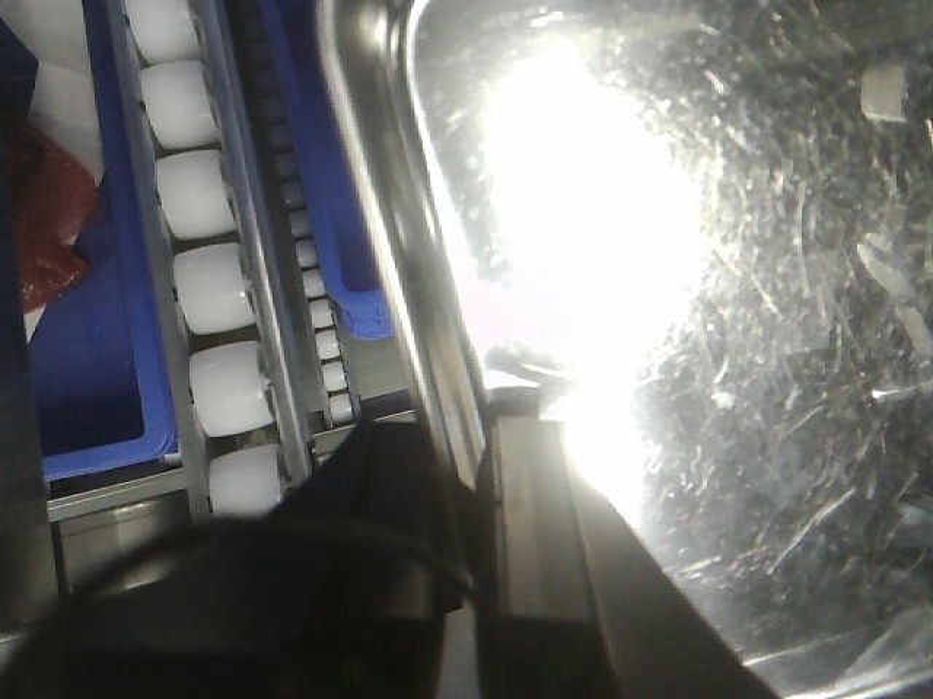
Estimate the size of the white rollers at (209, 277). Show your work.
True size ≈ 3.4 cm
Edge pixels: (203, 246), (221, 332)
Size in the image = √((221 - 203)² + (332 - 246)²) = 88 px
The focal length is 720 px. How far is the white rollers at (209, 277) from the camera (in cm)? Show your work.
Distance from the camera = focal length · true size / size in the image = 720 · 3.4 / 88 = 27.8 cm
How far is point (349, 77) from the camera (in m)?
0.120
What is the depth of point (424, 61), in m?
0.127
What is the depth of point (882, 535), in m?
0.151
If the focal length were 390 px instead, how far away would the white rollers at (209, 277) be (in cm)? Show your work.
Distance from the camera = focal length · true size / size in the image = 390 · 3.4 / 88 = 15.1 cm
